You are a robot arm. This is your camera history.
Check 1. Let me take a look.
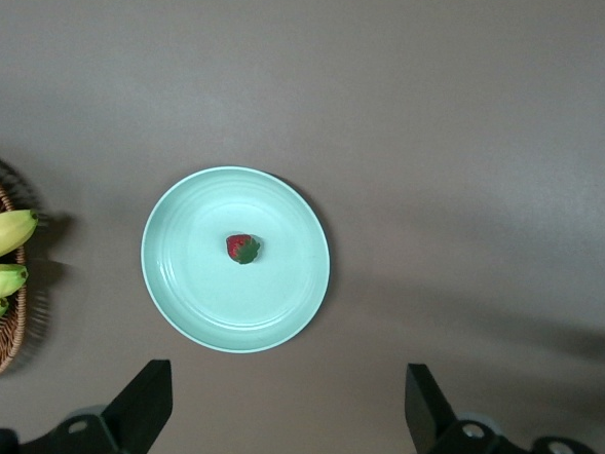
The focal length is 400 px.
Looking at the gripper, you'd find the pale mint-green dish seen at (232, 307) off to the left in this shot.
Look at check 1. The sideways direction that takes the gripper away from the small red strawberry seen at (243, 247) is right.
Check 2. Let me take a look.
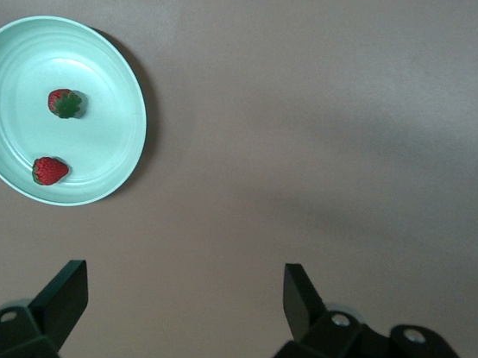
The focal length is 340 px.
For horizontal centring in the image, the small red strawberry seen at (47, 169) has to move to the right.
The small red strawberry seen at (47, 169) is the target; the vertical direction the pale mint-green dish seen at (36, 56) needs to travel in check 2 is down.
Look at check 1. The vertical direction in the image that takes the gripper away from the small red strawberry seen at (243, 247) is down.
